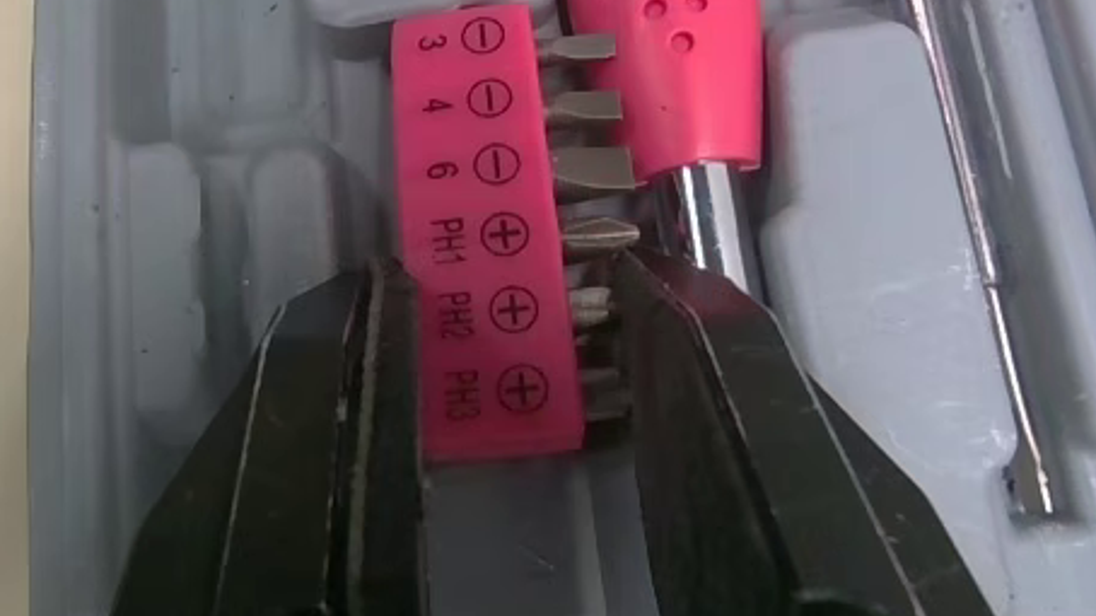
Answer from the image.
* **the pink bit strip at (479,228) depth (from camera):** 10 cm
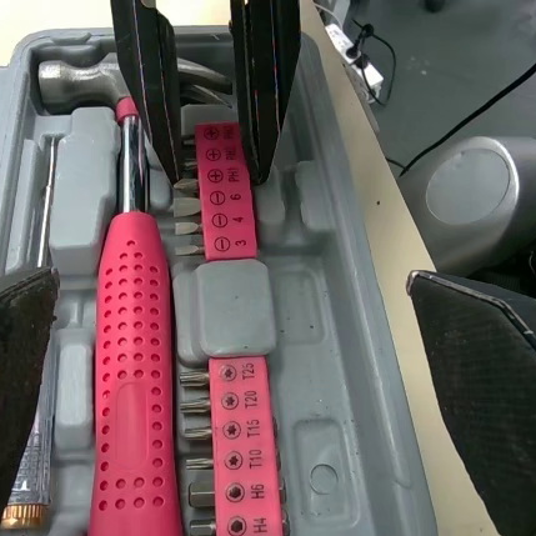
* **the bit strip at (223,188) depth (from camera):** 16 cm
